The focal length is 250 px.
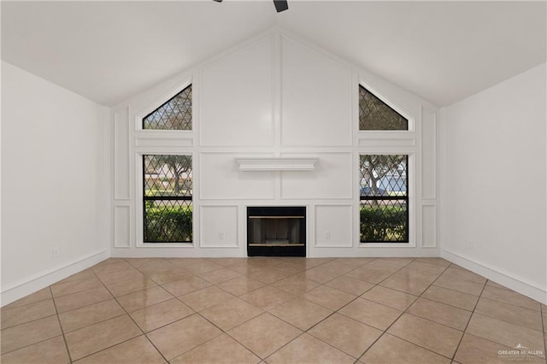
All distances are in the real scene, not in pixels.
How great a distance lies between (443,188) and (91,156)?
5.70 meters

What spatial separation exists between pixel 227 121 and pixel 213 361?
3.39 metres

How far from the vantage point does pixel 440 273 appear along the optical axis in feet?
11.2

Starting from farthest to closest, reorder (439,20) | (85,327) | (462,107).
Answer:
(462,107) → (439,20) → (85,327)

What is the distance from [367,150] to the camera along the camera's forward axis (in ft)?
13.7

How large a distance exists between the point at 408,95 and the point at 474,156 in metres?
1.41

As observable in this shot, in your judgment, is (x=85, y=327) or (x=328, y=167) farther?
(x=328, y=167)

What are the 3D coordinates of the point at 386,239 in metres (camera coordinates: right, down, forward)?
(1.98, 1.01, 4.30)

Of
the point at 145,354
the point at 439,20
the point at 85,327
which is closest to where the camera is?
the point at 145,354

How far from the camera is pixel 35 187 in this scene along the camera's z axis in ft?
9.48

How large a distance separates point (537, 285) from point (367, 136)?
8.97 ft

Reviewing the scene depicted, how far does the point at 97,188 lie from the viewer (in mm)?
3971

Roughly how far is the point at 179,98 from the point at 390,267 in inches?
174

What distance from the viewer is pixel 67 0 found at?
7.41 feet

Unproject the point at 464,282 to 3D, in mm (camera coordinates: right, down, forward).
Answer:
(2419, 1272, 3115)

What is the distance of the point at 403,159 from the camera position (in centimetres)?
433

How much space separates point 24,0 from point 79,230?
2769 millimetres

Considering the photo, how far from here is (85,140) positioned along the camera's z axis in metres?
3.72

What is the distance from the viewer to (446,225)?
405cm

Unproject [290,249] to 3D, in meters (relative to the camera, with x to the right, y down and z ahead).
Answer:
(0.29, 1.16, 4.21)

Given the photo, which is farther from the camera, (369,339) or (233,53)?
(233,53)

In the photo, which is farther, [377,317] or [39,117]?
[39,117]

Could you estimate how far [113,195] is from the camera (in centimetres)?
416
